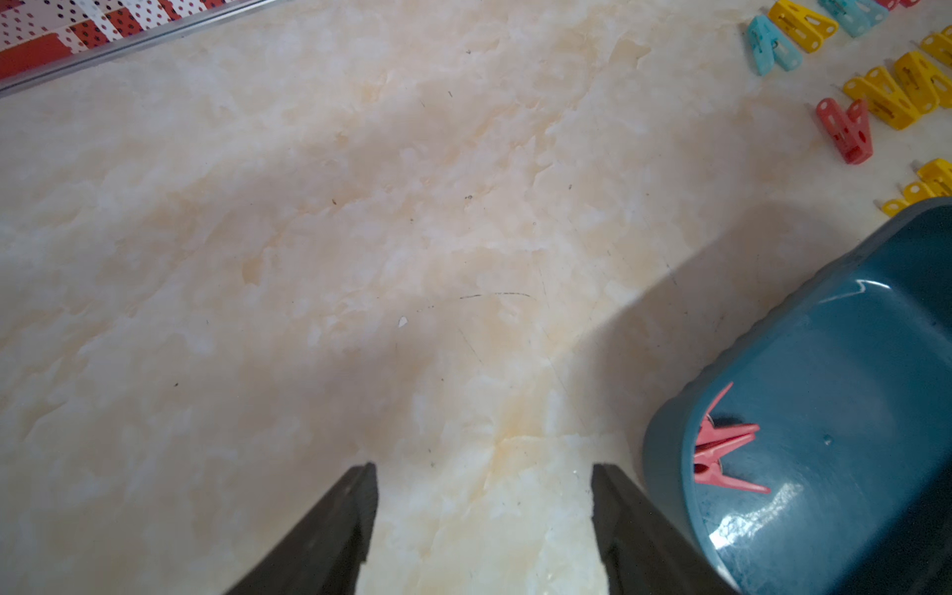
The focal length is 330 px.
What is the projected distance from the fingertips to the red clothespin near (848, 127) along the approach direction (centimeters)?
22.5
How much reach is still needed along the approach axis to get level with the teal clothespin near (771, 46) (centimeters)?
28.5
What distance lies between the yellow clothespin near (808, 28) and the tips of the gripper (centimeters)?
44.1
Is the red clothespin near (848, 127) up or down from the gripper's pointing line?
up
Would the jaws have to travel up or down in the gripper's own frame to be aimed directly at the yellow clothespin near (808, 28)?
up
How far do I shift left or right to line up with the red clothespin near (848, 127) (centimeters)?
right: 28.8
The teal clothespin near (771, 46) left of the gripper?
no
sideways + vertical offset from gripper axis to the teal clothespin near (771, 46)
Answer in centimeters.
right: 25.1 and up: 13.6
